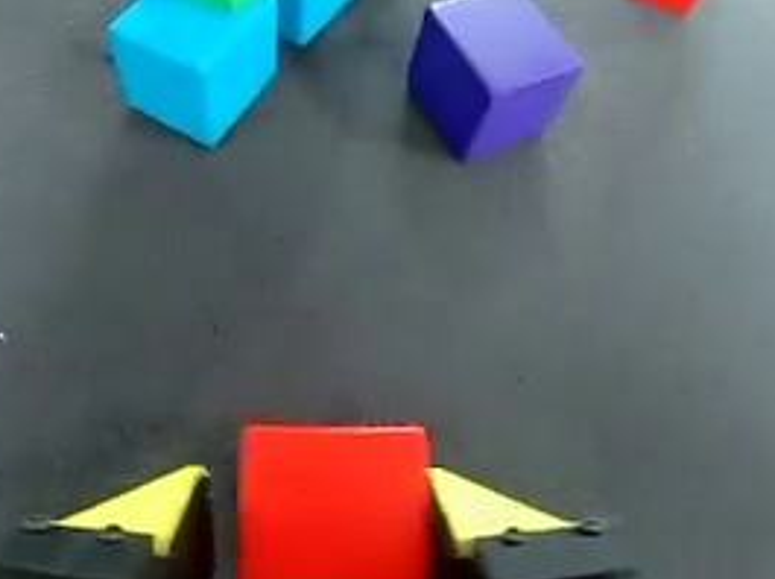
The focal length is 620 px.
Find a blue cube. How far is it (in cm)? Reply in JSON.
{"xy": [197, 62], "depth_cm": 13.2}
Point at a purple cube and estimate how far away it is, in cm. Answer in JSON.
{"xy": [495, 71], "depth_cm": 13.4}
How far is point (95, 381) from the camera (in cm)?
13.0
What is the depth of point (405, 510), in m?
0.094
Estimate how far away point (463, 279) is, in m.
0.144
